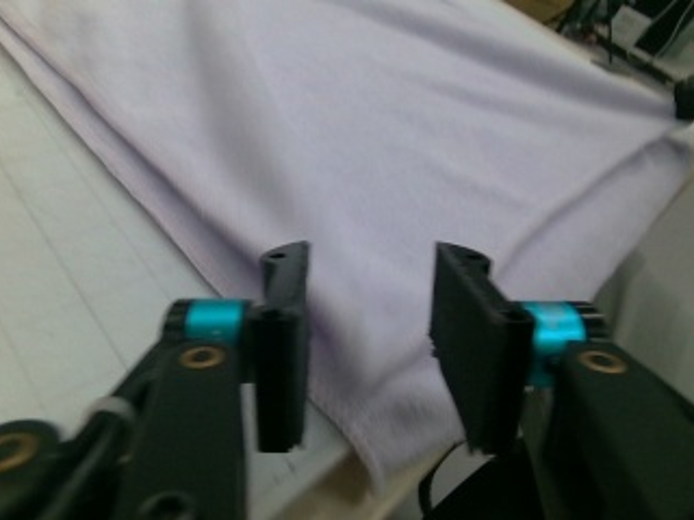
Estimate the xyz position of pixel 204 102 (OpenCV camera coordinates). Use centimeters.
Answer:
(-6.3, -6.9, 20.5)

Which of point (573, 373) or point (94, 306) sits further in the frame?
point (94, 306)

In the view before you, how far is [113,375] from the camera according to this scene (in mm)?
118

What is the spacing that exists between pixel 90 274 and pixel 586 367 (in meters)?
0.129

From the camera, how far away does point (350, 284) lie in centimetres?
15.1

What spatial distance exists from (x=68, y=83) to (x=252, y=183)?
93mm

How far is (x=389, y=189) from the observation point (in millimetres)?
196

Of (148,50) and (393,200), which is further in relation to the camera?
(148,50)

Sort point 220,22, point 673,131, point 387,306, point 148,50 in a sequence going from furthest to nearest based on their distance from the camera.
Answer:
1. point 673,131
2. point 220,22
3. point 148,50
4. point 387,306

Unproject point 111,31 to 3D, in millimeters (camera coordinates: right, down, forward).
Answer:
(-115, -112, 224)

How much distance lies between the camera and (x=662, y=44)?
281.6 centimetres

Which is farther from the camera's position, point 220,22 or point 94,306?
point 220,22

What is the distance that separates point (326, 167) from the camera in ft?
0.637

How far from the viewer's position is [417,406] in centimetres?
12.5

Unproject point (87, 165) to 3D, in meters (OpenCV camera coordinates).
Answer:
(-0.093, -0.034, 0.163)

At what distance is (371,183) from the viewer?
0.196 metres

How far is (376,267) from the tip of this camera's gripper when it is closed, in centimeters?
5.1

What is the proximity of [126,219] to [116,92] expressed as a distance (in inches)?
2.97

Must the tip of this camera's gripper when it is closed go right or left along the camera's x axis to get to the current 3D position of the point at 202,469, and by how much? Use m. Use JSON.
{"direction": "left", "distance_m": 0.019}

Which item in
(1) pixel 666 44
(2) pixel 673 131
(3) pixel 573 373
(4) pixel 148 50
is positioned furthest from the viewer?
(1) pixel 666 44

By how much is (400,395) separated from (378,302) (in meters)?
0.035

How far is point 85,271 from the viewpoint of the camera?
135 mm

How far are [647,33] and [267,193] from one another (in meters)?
3.393

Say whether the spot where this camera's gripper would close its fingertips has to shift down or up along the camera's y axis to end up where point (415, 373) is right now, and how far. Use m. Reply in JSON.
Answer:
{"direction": "down", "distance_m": 0.025}

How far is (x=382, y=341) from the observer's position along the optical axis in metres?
0.138

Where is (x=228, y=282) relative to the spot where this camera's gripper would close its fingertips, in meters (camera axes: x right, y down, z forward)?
(-0.041, 0.000, 0.031)

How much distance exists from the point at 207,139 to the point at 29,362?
11.0 cm
